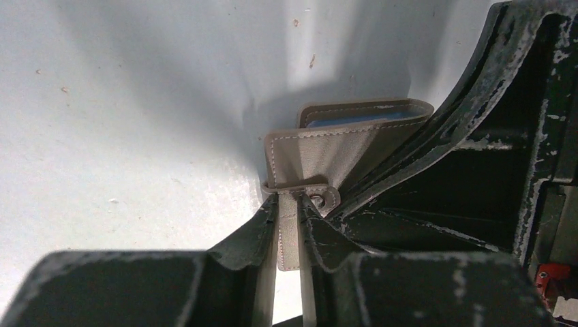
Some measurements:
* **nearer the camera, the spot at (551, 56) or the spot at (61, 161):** the spot at (551, 56)
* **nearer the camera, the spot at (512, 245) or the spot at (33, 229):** the spot at (512, 245)
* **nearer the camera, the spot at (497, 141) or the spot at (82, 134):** the spot at (497, 141)
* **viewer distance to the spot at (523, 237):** 3.6 inches
